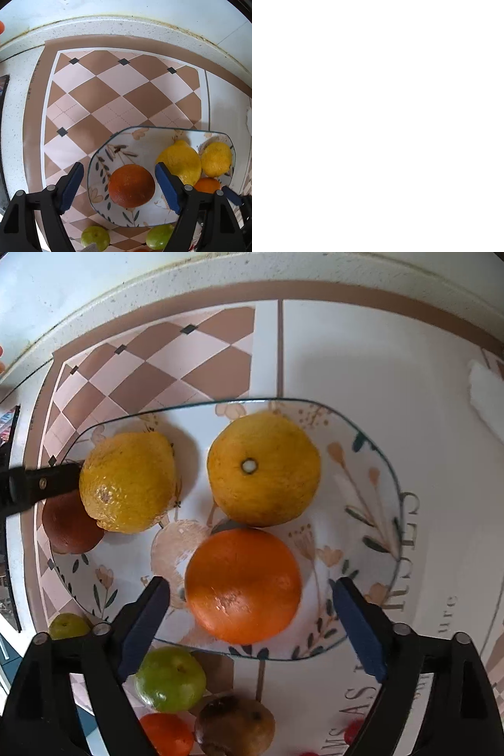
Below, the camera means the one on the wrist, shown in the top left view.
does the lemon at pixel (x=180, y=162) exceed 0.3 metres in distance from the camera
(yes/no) no
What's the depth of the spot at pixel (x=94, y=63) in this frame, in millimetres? 166 millimetres
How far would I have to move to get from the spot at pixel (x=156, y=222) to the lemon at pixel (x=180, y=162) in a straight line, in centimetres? 12.3 centimetres
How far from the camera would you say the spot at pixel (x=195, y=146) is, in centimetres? 16.6 centimetres
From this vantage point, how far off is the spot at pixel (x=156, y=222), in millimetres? 141 millimetres
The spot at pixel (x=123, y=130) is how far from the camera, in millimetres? 139 millimetres
